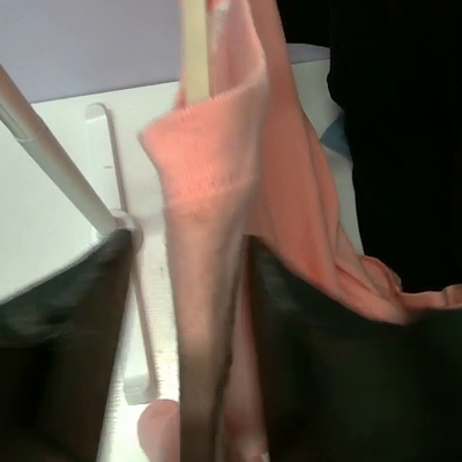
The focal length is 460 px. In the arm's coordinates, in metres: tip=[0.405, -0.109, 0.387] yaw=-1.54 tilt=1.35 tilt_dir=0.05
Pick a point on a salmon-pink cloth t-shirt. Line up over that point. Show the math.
Salmon-pink cloth t-shirt: pixel (237, 156)
Going straight down, the gripper lands at: (187, 243)
Gap right in the image ≈ 0.018 m
Gap up in the image ≈ 0.006 m
Image right, in the arm's axes = (cos(yaw), sin(yaw)) = (cos(-1.54), sin(-1.54)) = (0.031, -1.000)
Image up, in the arm's axes = (-sin(yaw), cos(yaw)) = (1.000, 0.031)
Move = gap right * image right + gap up * image up = 0.018 * (0.031, -1.000) + 0.006 * (1.000, 0.031) = (0.007, -0.018) m
Target = tip + move = (0.405, -0.109) + (0.007, -0.018) = (0.412, -0.127) m
Length of the move = sqrt(0.007^2 + (-0.018)^2) = 0.019 m
Lined up already (within 0.02 m)? 0.019 < 0.02, so yes
